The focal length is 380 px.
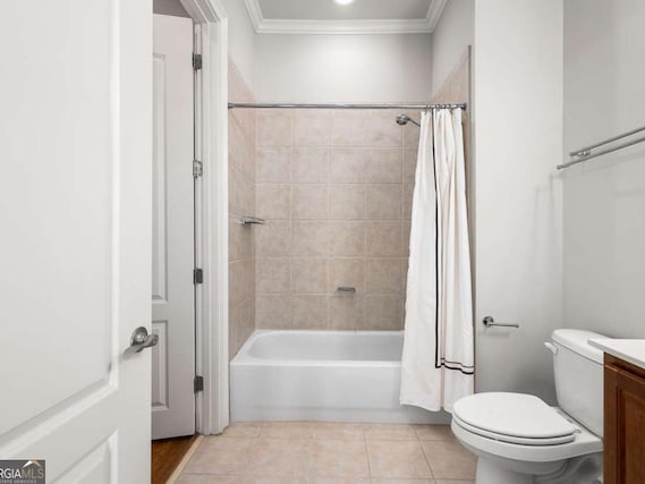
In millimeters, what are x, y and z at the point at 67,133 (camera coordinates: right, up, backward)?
(-459, 196, -694)

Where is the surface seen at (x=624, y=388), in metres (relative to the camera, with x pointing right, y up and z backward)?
(0.72, -0.35, -0.87)

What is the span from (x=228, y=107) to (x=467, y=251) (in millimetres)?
1553

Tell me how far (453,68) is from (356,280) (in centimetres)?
163

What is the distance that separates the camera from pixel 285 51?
296 cm

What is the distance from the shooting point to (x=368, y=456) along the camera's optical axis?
6.25 feet

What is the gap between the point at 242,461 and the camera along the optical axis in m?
1.87

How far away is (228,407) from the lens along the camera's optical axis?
221 centimetres

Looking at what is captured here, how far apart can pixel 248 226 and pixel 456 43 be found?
1818 mm

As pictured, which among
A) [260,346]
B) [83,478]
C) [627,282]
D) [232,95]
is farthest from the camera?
[260,346]

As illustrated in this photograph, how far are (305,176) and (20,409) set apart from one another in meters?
2.52

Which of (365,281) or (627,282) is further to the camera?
(365,281)

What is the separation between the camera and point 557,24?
1.93 meters

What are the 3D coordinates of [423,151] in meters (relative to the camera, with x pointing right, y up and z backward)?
(0.58, 0.52, -2.13)

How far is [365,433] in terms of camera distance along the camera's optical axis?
212cm

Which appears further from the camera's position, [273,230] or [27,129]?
[273,230]

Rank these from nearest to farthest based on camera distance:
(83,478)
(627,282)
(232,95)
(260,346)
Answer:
(83,478) < (627,282) < (232,95) < (260,346)

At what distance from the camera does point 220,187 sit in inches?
82.0

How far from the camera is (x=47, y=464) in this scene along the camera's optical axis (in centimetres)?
64

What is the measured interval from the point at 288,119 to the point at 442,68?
3.93 feet

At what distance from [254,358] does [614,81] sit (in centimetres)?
233

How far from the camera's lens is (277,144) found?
2.98 m

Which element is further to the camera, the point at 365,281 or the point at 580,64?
the point at 365,281
